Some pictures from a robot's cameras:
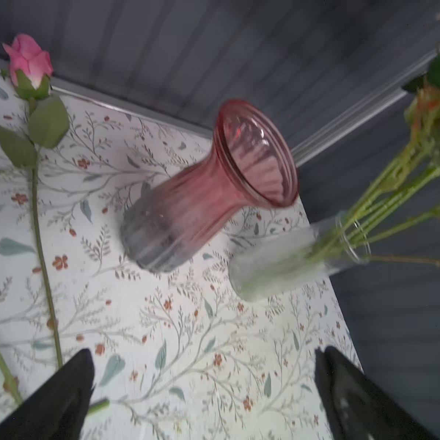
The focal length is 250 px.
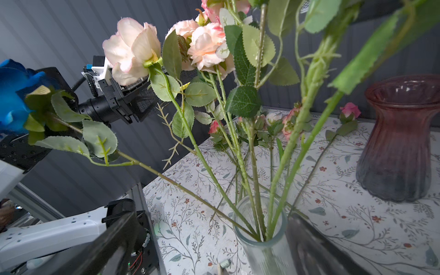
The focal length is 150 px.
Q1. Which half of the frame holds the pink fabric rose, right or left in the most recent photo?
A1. Left

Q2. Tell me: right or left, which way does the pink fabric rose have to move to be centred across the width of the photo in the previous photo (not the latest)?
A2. Right

